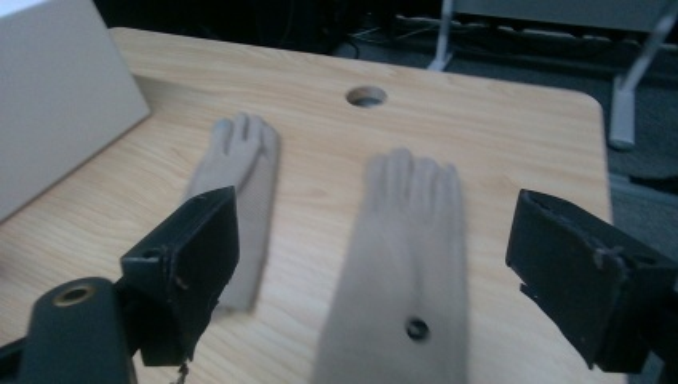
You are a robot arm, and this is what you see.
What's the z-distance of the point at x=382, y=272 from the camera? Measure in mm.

~239 mm.

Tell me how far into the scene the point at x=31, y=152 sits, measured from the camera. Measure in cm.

~32 cm.

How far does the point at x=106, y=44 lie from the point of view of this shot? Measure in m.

~0.35 m.

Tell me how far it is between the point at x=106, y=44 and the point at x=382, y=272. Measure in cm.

~36 cm.

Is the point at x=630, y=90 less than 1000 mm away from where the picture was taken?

Nope.

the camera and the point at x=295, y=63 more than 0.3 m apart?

Yep.

